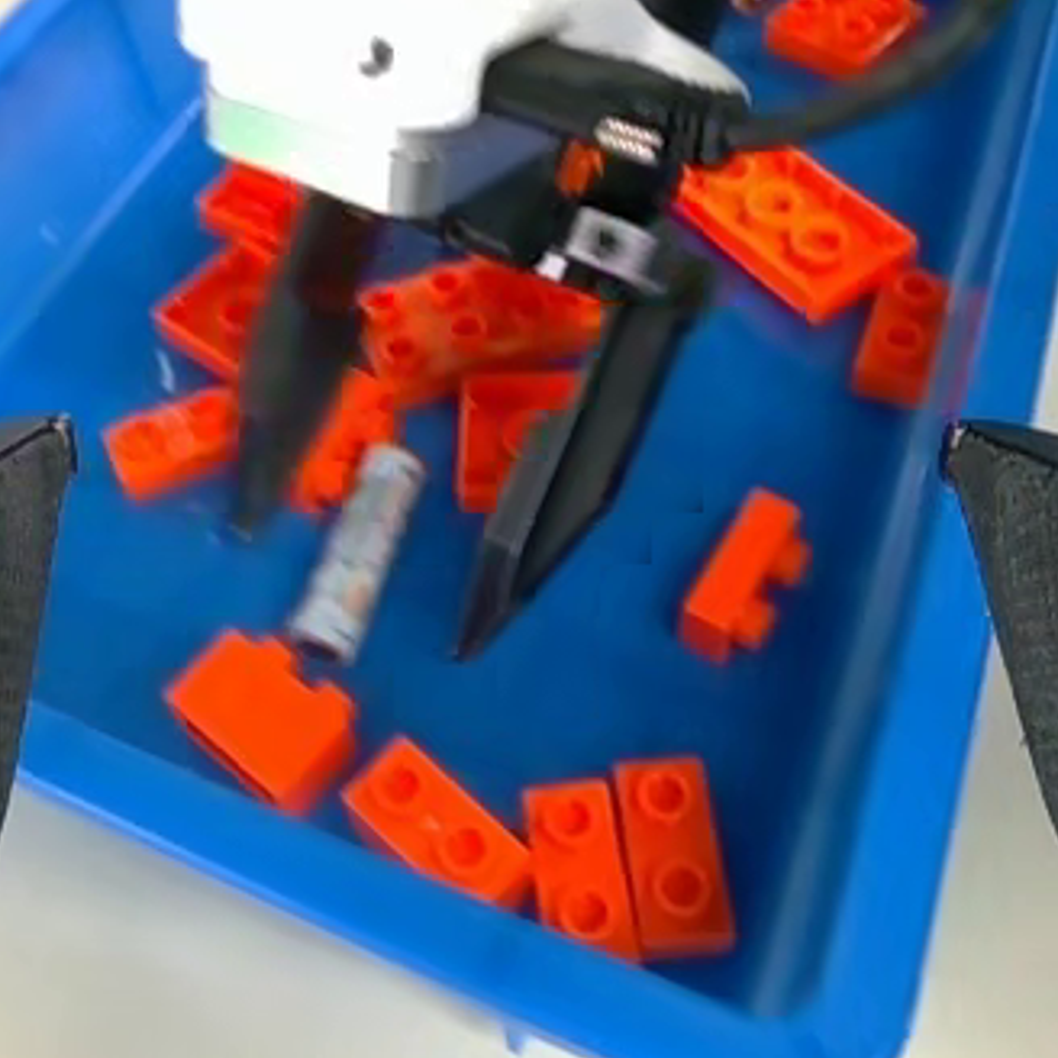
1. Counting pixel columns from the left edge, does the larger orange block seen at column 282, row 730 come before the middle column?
Yes
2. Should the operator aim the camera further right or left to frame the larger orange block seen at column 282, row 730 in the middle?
Left
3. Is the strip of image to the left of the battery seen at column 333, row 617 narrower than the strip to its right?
Yes
